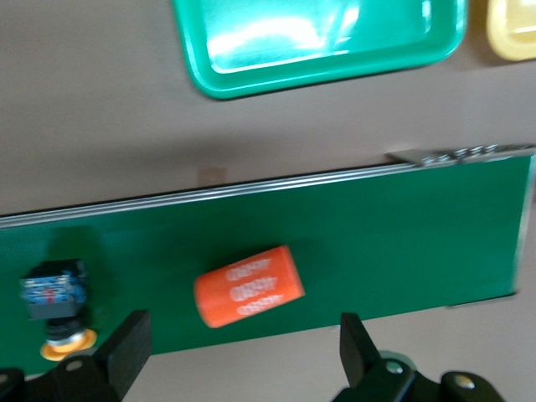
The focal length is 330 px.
What is the fingertip distance to the orange cylinder at pixel 249,287?
Answer: 9.6 centimetres
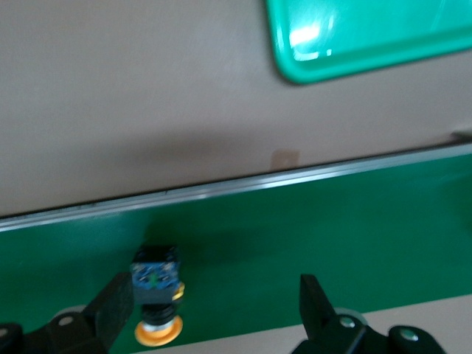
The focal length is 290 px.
What is the fingertip distance to the button at pixel 155,293?
Answer: 9.6 centimetres
